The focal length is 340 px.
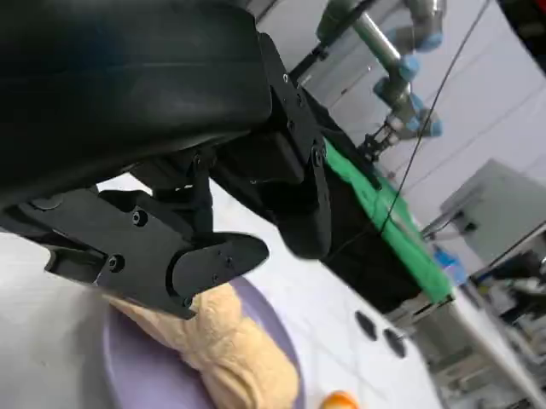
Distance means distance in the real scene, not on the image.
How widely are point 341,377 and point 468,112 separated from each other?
170.9cm

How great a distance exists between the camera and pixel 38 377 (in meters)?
0.193

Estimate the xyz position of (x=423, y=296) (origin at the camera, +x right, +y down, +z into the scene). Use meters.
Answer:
(0.421, 0.264, 0.964)

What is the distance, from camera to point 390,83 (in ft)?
3.868

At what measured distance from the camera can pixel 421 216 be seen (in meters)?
1.887

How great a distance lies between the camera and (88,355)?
8.67 inches

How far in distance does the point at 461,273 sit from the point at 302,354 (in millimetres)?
1096

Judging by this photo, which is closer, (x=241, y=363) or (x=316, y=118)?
(x=241, y=363)

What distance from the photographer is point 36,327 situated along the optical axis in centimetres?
20.9

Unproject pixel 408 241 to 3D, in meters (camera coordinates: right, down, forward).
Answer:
(0.367, 0.101, 0.942)

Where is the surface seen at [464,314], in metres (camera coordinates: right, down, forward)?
(0.569, 0.334, 1.014)

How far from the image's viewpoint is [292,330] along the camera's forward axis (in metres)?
0.413

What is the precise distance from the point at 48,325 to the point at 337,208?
763 mm

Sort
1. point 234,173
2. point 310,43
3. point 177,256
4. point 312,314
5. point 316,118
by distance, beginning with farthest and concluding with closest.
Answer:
point 310,43
point 316,118
point 234,173
point 312,314
point 177,256

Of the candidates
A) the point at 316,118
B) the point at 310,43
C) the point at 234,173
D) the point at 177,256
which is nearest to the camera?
the point at 177,256

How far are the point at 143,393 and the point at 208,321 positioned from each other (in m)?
0.060

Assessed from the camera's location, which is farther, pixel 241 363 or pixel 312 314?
pixel 312 314

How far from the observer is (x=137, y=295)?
92 millimetres

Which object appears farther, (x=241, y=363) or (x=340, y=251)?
(x=340, y=251)

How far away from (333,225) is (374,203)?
0.468 ft

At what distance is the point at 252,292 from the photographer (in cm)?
36.1

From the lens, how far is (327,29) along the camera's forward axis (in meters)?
1.300

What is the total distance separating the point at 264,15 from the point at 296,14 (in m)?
0.175
